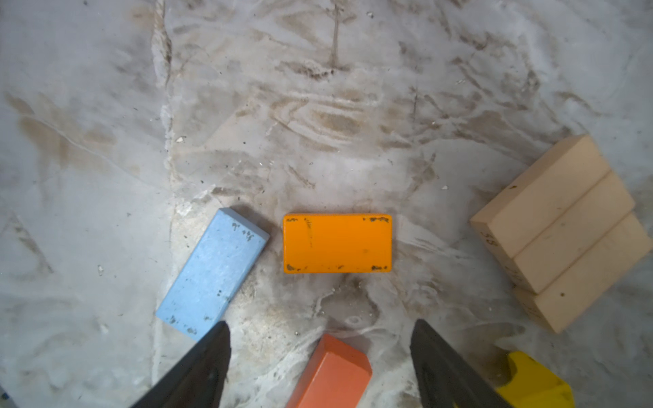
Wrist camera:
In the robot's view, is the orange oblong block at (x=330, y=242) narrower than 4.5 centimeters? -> yes
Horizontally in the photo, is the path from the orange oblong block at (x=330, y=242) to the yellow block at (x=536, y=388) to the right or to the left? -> right
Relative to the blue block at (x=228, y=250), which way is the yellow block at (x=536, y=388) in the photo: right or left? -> right
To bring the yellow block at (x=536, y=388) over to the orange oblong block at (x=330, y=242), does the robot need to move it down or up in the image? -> up
